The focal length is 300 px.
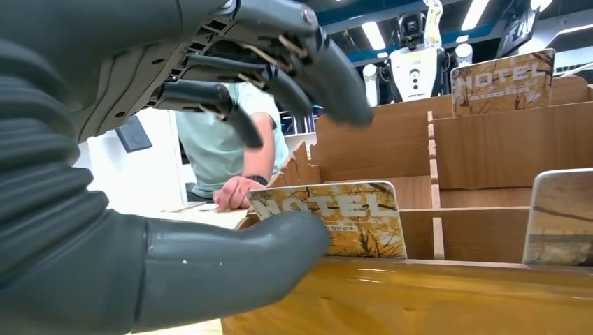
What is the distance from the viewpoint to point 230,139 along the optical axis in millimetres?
1051

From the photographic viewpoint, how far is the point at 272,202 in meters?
0.117

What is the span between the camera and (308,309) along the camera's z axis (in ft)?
0.419

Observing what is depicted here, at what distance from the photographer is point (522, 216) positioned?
122 mm

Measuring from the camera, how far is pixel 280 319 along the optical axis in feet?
0.438

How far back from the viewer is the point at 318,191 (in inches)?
4.20
